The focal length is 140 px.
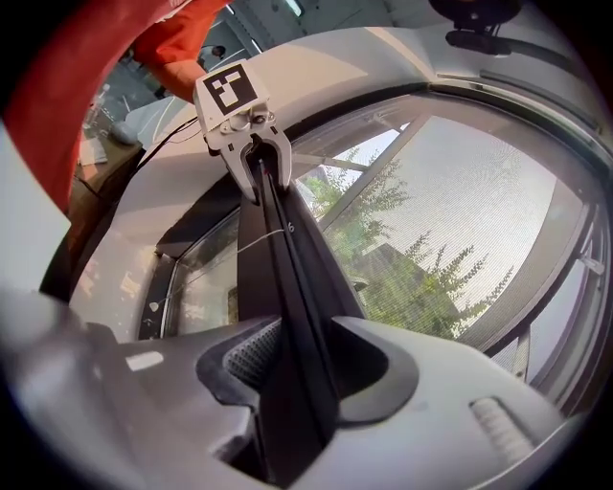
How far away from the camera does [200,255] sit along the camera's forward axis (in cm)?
55.2

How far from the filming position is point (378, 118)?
37.7 cm

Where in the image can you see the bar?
(283, 259)

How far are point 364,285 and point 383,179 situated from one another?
1.339 ft

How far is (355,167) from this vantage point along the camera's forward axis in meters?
0.509

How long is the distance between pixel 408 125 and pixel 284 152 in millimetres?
586

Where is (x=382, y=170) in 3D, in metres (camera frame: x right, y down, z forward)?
(0.307, -0.298, 0.509)

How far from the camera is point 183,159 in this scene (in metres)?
0.304

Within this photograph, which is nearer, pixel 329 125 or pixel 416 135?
pixel 329 125

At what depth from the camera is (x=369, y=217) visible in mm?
515

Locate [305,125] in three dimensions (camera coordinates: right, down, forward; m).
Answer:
(-0.004, -0.361, 0.369)

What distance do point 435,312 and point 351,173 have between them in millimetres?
543

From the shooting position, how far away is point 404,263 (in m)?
0.385

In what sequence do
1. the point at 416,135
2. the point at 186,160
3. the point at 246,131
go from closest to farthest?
the point at 246,131 < the point at 186,160 < the point at 416,135

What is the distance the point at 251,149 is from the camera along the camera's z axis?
20.4 cm

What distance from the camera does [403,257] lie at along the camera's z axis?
39.2 cm

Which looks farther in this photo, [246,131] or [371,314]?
[371,314]

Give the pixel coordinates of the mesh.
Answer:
(479, 192)

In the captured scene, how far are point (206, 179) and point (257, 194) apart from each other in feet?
1.068
